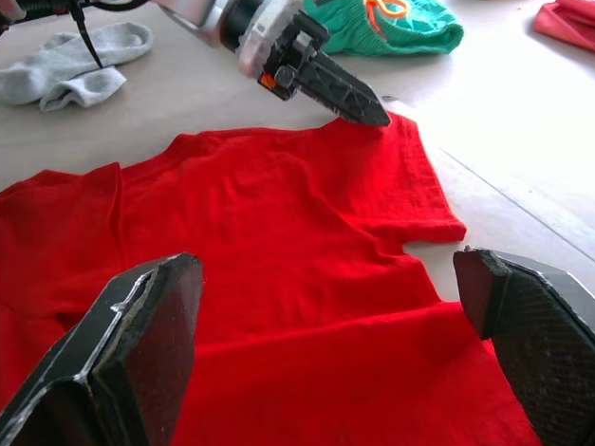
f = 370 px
Point (542, 52) — depth (inches)? No need to be exact. Just the number.
=> 15
Point (424, 310) — depth (inches)? No need to be exact. Just the number.
=> 7
Point (171, 215) — depth (inches)? No need to be exact. Just the number.
=> 10
